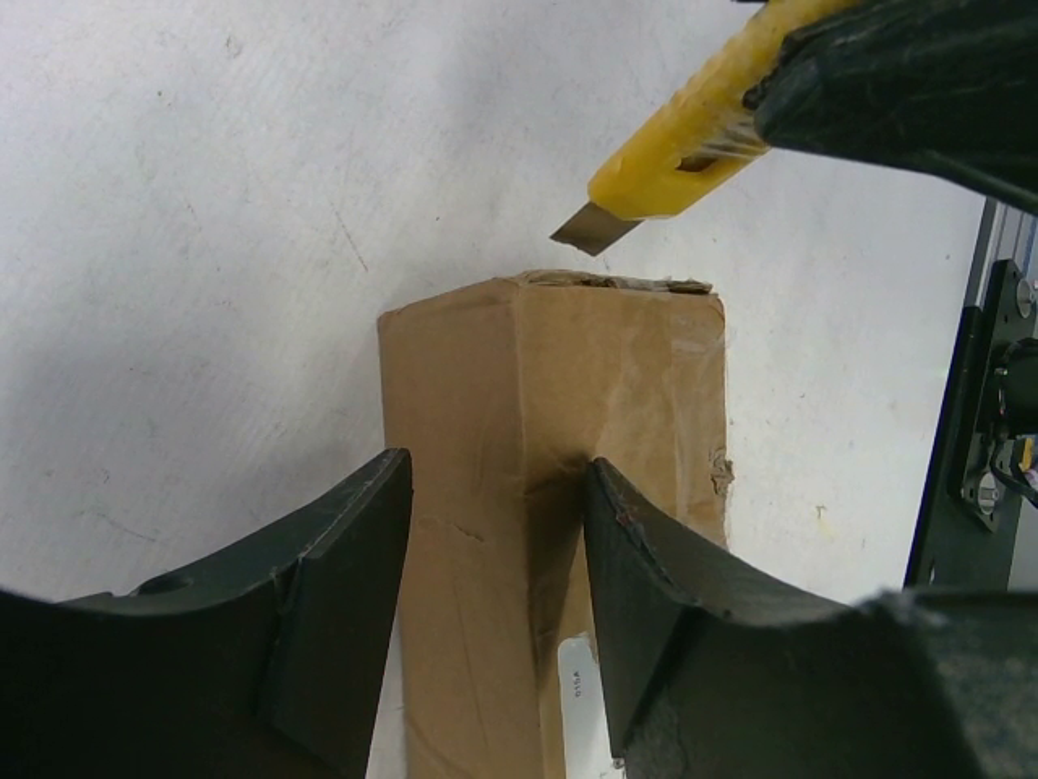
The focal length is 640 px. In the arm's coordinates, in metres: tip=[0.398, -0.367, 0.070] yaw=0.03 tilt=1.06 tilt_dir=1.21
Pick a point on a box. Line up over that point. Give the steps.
Box: at (516, 380)
Spot straight below the gripper: (494, 470)
Offset right in the picture ~ -0.006 m (as if seen from straight overhead; perspective puts the point's pixel right of the landing spot)
Offset up in the picture ~ 0.020 m
Picture right, in the arm's axes = (cos(yaw), sin(yaw)) = (cos(0.03), sin(0.03)) = (1.000, 0.030)
Picture up, in the arm's axes = (-sin(yaw), cos(yaw)) = (-0.030, 1.000)
Move = offset right * picture right + offset up * picture up = -0.006 * (1.000, 0.030) + 0.020 * (-0.030, 1.000) = (-0.007, 0.020) m
New position = tip + move = (0.398, -0.367) + (-0.007, 0.020) = (0.391, -0.347) m
Length of the move = sqrt((-0.007)**2 + 0.020**2) = 0.021 m
Lined up already (within 0.02 m)? 0.021 >= 0.02, so no
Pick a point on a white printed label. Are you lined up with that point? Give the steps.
White printed label: at (586, 737)
Spot straight below the gripper: (494, 470)
Offset right in the picture ~ 0.013 m
Offset up in the picture ~ -0.057 m
Picture right, in the arm's axes = (cos(yaw), sin(yaw)) = (cos(0.03), sin(0.03)) = (1.000, 0.030)
Picture up, in the arm's axes = (-sin(yaw), cos(yaw)) = (-0.030, 1.000)
Move = offset right * picture right + offset up * picture up = 0.013 * (1.000, 0.030) + (-0.057) * (-0.030, 1.000) = (0.015, -0.057) m
New position = tip + move = (0.398, -0.367) + (0.015, -0.057) = (0.413, -0.424) m
Length of the move = sqrt(0.015**2 + (-0.057)**2) = 0.059 m
Lined up (within 0.02 m)? 0.059 >= 0.02, so no
